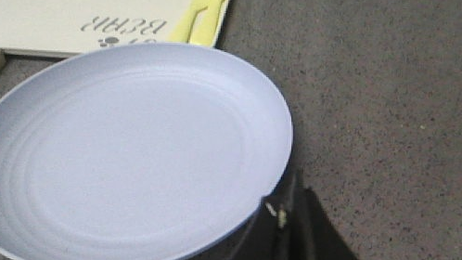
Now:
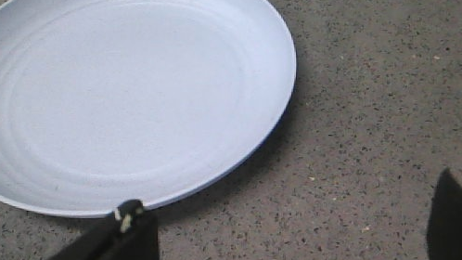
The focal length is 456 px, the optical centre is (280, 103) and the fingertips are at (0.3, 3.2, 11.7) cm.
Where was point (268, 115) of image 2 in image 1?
[267, 180]
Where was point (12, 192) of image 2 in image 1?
[26, 253]
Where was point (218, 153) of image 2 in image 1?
[219, 217]
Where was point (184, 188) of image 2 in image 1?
[186, 250]
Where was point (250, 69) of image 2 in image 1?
[250, 137]
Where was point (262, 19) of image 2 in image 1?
[261, 92]
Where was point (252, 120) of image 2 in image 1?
[252, 185]
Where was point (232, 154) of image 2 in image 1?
[232, 217]
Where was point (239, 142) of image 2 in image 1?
[239, 206]
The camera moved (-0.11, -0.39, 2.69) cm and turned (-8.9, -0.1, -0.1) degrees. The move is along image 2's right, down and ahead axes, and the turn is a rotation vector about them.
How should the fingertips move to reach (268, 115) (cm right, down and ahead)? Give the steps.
Same point in image 1: (267, 180)
Lens distortion: small
Without the rotation = (267, 180) rotated by (8.9, 0.1, 0.1) degrees = (268, 108)
Parallax in y = 108 - 115 = -7 px, too small to triangulate
Estimated depth ≈ 28.6 cm
Right of the camera = (x - centre x) * depth / focal length = (268 - 280) * 28.6 / 456 = -0.8 cm
Down from the camera = (y - centre y) * depth / focal length = (115 - 103) * 28.6 / 456 = 0.8 cm
From the fingertips = (right, down, depth) - fingertips = (-0.8, 0.8, 28.6) - (0.3, 3.2, 11.7) = (-1.1, -2.4, 16.9) cm
Between the fingers? no
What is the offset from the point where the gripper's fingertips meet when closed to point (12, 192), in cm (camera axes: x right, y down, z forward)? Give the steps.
Same point in image 1: (26, 253)
Lens distortion: small
Without the rotation = (26, 253) rotated by (8.9, 0.1, 0.1) degrees = (36, 177)
Parallax in x = 36 - 12 = 24 px
Pixels from centre = 36 - 280 = -244 px
Depth = (focal length * move right - pixels from centre * move ahead) / parallax = (456 * (-0.11) - (-244) * 2.69) / 24 = (-50.16 - (-656.36)) / 24 = 606.2 / 24 = 25.3 cm
Right of the camera = (x - centre x) * depth / focal length = (12 - 280) * 25.3 / 456 = -14.9 cm
Down from the camera = (y - centre y) * depth / focal length = (192 - 103) * 25.3 / 456 = 4.9 cm
From the fingertips = (right, down, depth) - fingertips = (-14.9, 4.9, 25.3) - (0.3, 3.2, 11.7) = (-15.2, 1.7, 13.6) cm
Between the fingers? no
